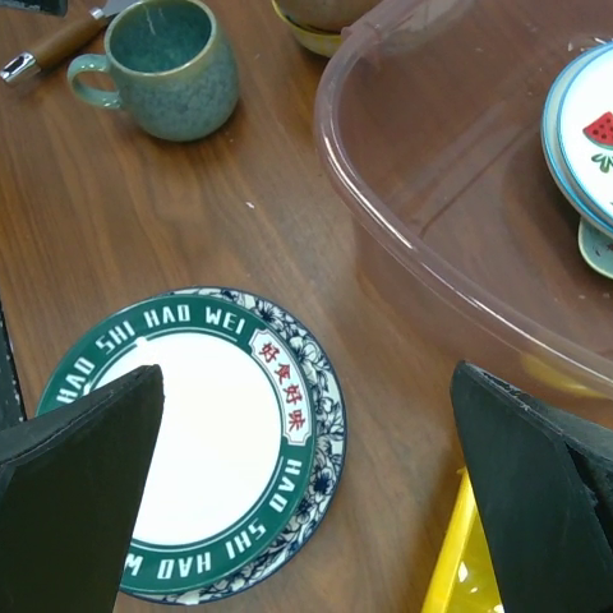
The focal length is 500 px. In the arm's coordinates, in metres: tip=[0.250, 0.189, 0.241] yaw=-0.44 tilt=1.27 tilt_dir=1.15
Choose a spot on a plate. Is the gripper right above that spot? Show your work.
Plate: pixel (233, 459)
Spot straight below the gripper: (324, 457)
Error right in the image ≈ -0.063 m
Error up in the image ≈ 0.000 m
Image right, in the arm's axes = (cos(yaw), sin(yaw)) = (cos(-0.44), sin(-0.44)) = (0.905, -0.426)
Image up, in the arm's axes = (-sin(yaw), cos(yaw)) = (0.426, 0.905)
Move = error right × image right + error up × image up = -0.063 × (0.905, -0.426) + 0.000 × (0.426, 0.905) = (-0.057, 0.027) m
Goal = tip + move = (0.250, 0.189) + (-0.057, 0.027) = (0.193, 0.216) m
Length of the move = √((-0.057)² + 0.027²) = 0.063 m
Lined up (within 0.02 m)? 0.063 ≥ 0.02, so no
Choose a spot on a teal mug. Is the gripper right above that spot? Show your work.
Teal mug: pixel (156, 31)
Spot straight below the gripper: (324, 457)
Error right in the image ≈ -0.147 m
Error up in the image ≈ 0.364 m
Image right, in the arm's axes = (cos(yaw), sin(yaw)) = (cos(-0.44), sin(-0.44)) = (0.905, -0.426)
Image up, in the arm's axes = (-sin(yaw), cos(yaw)) = (0.426, 0.905)
Move = error right × image right + error up × image up = -0.147 × (0.905, -0.426) + 0.364 × (0.426, 0.905) = (0.022, 0.392) m
Goal = tip + move = (0.250, 0.189) + (0.022, 0.392) = (0.272, 0.581) m
Length of the move = √(0.022² + 0.392²) = 0.393 m
Lined up (within 0.02 m)? 0.393 ≥ 0.02, so no
